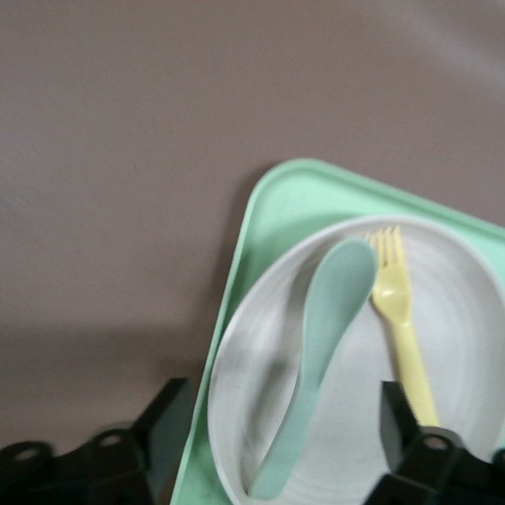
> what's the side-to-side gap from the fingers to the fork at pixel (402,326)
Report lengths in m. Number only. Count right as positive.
0.067
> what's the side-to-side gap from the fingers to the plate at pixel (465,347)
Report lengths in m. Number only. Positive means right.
0.115
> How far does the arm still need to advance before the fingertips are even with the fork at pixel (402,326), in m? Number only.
0.088
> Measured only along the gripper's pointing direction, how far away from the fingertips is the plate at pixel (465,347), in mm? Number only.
110
